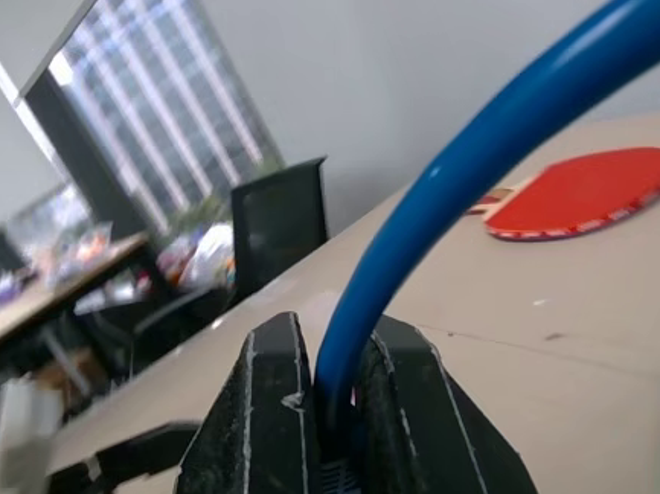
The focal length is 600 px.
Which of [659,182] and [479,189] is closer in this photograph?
[479,189]

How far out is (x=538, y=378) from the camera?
36.1cm

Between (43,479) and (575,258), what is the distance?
396mm

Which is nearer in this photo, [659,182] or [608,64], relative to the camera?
[608,64]

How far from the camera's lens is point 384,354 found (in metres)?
0.078

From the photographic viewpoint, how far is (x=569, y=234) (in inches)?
19.79

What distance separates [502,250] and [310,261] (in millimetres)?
293

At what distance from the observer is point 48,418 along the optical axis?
0.249 meters

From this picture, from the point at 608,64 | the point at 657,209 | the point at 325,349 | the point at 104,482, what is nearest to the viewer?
the point at 608,64

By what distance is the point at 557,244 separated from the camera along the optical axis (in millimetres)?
506

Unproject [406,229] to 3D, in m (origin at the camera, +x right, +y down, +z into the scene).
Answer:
(0.008, -0.002, 0.064)

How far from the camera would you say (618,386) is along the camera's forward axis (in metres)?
0.325

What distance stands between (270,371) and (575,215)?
488mm

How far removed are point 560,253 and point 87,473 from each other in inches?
15.01

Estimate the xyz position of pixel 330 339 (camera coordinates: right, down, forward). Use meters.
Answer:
(0.000, 0.012, 0.074)

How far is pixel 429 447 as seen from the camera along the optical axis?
0.063 metres

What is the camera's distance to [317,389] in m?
0.077

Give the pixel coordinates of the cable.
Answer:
(505, 131)
